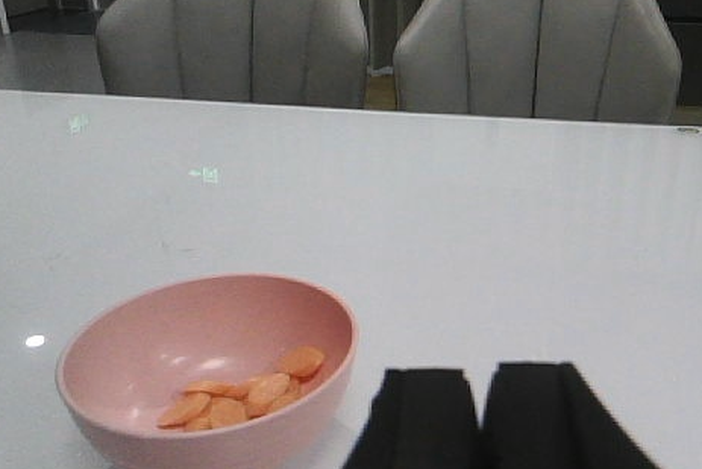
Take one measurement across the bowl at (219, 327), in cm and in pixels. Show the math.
Real size ≈ 12.5 cm
Opposite edges: (69, 411), (352, 354)
Size in the image = sqrt((352 - 69)^2 + (411 - 354)^2) = 289 px
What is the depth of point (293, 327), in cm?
41.1
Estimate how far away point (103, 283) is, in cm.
51.9
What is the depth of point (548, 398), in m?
0.100
